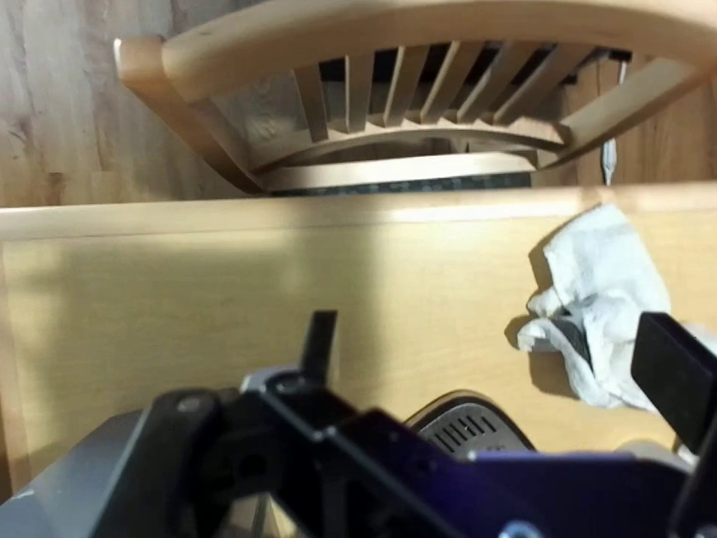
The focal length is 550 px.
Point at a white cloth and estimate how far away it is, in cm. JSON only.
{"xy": [608, 288], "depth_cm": 46.5}
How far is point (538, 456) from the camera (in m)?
0.097
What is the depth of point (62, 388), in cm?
47.7
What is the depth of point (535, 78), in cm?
53.2
